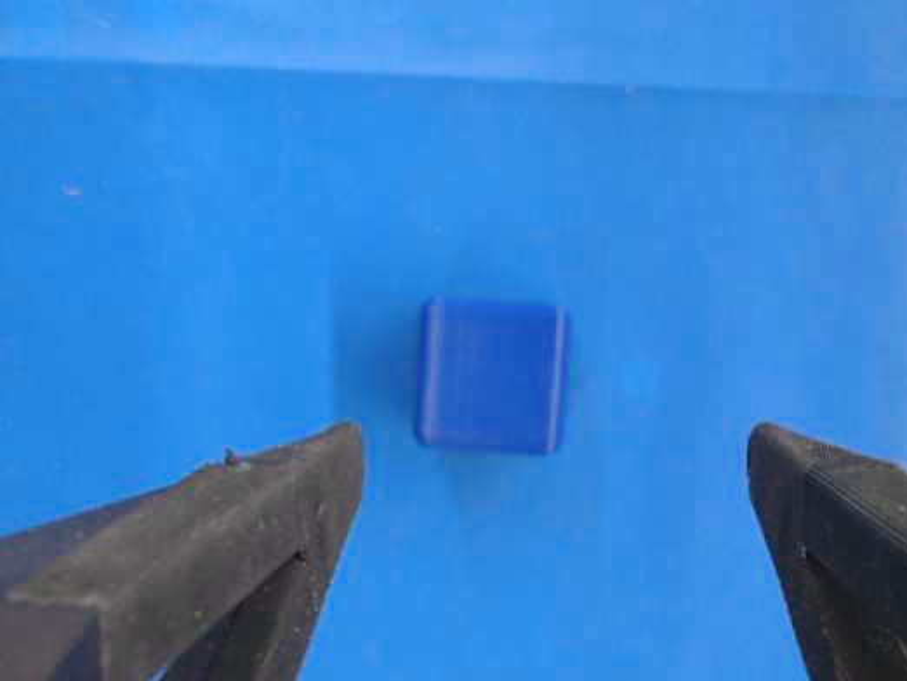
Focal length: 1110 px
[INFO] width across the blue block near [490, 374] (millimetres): 40
